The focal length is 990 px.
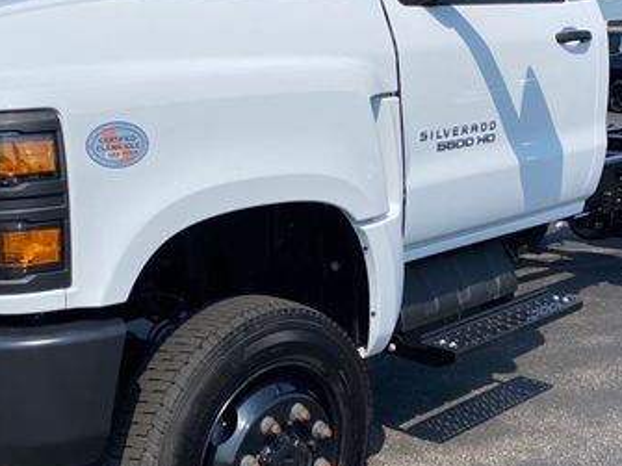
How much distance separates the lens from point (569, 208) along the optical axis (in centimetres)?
439

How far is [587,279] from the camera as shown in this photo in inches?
257

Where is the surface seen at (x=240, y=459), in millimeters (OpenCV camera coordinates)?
(-190, 609, 2672)

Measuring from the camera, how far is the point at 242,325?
2.61m

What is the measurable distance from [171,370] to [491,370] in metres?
2.53

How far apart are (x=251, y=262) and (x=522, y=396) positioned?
5.67 feet

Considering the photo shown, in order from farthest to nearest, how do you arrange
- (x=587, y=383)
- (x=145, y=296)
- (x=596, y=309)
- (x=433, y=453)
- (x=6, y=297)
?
(x=596, y=309) → (x=587, y=383) → (x=433, y=453) → (x=145, y=296) → (x=6, y=297)

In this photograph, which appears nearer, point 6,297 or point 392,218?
point 6,297

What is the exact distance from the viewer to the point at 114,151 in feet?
7.64

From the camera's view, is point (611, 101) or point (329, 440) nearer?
point (329, 440)

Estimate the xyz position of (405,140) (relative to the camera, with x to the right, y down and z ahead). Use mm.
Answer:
(311, -306, 3251)

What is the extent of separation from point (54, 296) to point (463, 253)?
6.57 ft

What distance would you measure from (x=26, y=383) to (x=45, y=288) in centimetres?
22

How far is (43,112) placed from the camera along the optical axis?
2217mm

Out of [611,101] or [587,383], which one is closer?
[587,383]

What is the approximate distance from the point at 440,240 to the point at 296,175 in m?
1.03

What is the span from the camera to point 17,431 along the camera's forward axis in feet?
7.60

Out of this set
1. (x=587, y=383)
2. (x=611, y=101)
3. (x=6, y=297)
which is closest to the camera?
(x=6, y=297)

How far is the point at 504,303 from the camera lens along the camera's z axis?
4033 mm

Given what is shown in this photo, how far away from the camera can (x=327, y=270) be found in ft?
10.8

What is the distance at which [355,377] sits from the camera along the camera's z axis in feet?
9.68

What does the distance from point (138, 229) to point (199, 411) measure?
50 centimetres

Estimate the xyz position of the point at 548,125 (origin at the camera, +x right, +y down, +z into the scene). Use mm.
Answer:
(960, -437, 4009)
